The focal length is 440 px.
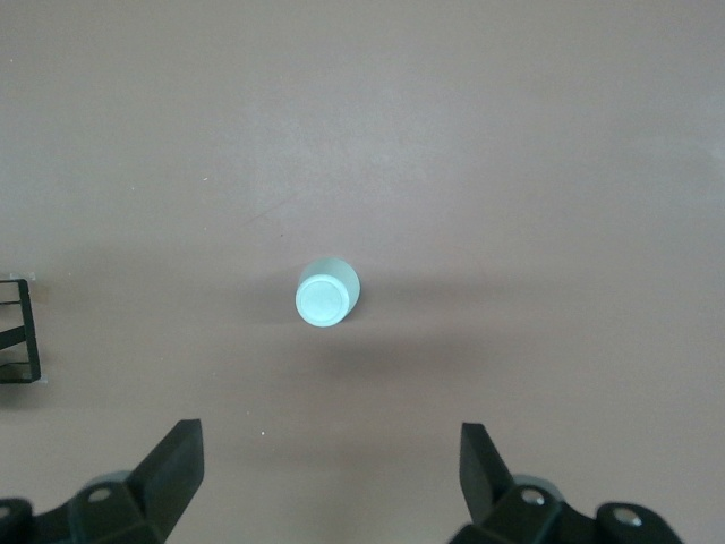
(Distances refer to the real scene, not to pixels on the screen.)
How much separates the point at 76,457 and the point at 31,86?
0.467 meters

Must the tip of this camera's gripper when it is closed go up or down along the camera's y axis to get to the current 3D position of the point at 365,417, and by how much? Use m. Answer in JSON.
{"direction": "down", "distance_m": 0.126}

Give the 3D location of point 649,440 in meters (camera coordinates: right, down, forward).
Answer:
(0.372, 0.218, 0.569)

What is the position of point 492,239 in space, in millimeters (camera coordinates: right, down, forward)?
(154, -41, 533)

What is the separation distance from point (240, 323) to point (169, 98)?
11.07 inches

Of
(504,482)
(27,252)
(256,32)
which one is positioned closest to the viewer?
(504,482)

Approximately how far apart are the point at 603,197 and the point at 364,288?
0.309 meters

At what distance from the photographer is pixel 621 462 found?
574 millimetres

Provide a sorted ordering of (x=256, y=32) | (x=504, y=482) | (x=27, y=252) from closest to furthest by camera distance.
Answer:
(x=504, y=482)
(x=256, y=32)
(x=27, y=252)

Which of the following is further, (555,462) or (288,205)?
(555,462)

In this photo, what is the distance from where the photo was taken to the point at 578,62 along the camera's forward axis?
1.652 ft

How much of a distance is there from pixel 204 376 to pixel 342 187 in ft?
0.975

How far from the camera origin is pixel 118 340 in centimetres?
55.3

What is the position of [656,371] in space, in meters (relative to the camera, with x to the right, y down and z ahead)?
(0.372, 0.125, 0.555)

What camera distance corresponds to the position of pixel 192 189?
52.6 cm

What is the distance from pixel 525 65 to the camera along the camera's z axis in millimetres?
504

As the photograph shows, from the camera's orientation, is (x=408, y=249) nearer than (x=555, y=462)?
Yes

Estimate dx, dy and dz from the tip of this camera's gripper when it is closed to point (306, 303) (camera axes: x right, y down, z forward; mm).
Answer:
(-51, -29, 295)

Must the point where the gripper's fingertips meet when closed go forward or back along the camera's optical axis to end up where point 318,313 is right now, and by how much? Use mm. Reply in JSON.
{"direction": "forward", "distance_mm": 298}

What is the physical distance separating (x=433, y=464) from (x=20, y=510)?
510 mm

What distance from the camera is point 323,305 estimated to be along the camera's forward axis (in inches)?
18.10

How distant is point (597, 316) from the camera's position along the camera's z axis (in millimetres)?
546

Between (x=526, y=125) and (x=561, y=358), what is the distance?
11.48 inches

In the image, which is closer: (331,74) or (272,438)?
(331,74)

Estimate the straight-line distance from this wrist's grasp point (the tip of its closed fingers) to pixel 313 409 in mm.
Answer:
421

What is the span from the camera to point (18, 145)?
519 millimetres

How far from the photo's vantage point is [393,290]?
54.3cm
